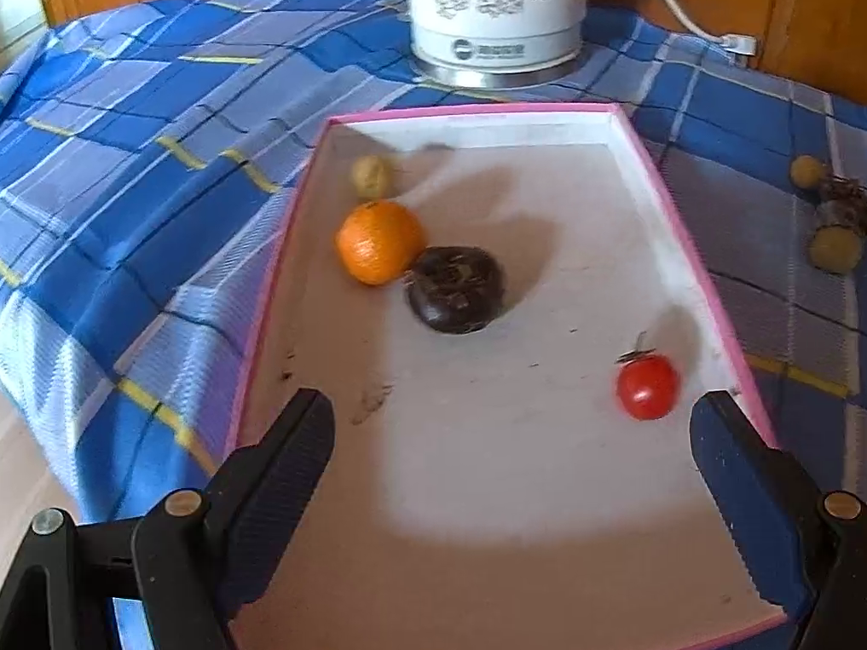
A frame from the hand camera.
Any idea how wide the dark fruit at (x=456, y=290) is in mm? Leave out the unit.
42
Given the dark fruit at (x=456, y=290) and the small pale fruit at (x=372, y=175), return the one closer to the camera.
dark fruit
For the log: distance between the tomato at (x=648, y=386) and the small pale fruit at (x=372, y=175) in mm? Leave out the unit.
181
